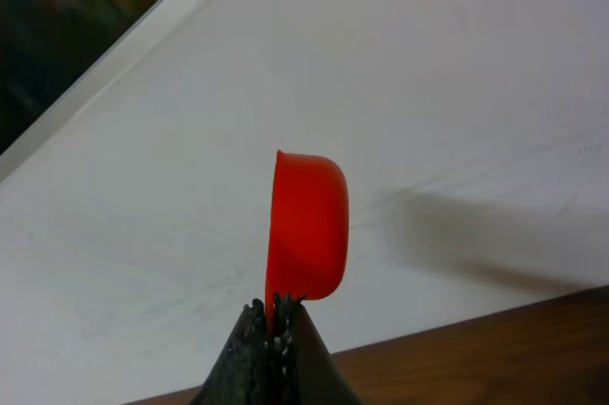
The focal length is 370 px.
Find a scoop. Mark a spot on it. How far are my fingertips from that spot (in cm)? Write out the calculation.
Where the fingertips would meet: at (266, 342), depth ≈ 9.5 cm
Scoop: at (307, 243), depth ≈ 10.5 cm
Forward = object depth − fingertip depth = 10.5 − 9.5 = 1.0 cm
Right of the fingertips ≈ 1.2 cm
Down from the fingertips ≈ -2.4 cm
Distance = √(forward² + right² + down²) = √(1.0² + 1.2² + (-2.4)²) = 2.9 cm
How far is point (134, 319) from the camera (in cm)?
46.5
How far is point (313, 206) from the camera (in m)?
0.108
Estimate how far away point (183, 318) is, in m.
0.443
